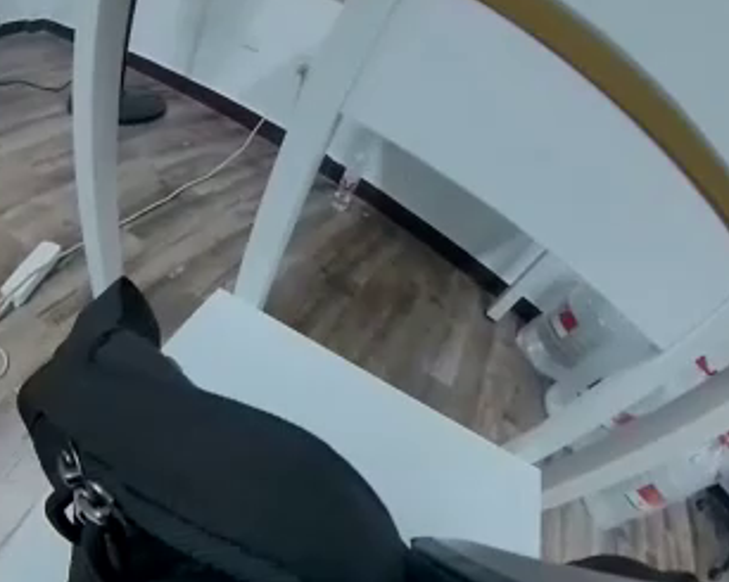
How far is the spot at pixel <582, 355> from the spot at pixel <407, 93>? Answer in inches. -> 49.8 in
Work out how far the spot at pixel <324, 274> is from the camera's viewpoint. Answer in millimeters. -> 1139 mm
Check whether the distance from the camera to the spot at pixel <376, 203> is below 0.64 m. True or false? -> False
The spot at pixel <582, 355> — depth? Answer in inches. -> 45.8 in
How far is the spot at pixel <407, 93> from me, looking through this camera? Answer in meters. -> 0.216 m
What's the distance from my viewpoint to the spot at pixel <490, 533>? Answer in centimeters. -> 27.2 cm
